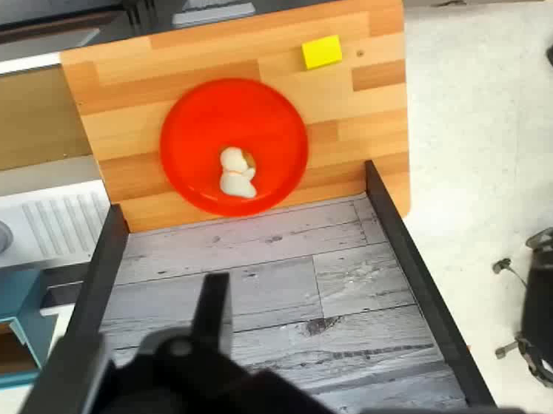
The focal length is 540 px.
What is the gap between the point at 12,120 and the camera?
740 millimetres

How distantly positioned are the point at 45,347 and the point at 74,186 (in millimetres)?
199

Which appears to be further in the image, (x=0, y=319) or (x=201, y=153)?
(x=201, y=153)

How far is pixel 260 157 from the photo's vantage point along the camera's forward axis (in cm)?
68.0

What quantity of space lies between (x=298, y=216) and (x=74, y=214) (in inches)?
11.43

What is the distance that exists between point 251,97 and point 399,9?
19.3 cm

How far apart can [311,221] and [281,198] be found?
4.9 centimetres

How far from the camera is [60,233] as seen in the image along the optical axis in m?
0.72

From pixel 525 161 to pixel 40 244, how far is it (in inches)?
44.34

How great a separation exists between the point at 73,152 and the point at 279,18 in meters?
0.35

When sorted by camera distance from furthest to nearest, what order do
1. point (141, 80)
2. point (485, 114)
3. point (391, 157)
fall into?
1. point (485, 114)
2. point (391, 157)
3. point (141, 80)

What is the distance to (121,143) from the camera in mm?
669

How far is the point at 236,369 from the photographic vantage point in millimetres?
107

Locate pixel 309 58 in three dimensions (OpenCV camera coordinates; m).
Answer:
(0.038, -0.169, 0.625)

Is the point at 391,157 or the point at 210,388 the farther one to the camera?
the point at 391,157

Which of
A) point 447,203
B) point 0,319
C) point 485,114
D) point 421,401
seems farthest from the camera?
point 447,203

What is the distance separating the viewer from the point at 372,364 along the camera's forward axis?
1.517 feet

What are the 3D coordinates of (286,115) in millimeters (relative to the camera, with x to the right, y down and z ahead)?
(12, -110, 657)

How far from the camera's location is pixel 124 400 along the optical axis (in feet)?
0.35

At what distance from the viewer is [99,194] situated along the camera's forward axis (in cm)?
70.1

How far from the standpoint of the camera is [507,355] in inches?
64.57

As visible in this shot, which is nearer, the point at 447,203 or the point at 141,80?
the point at 141,80

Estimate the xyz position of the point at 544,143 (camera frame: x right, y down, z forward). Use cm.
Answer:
(65.5, -15.6, 132.1)
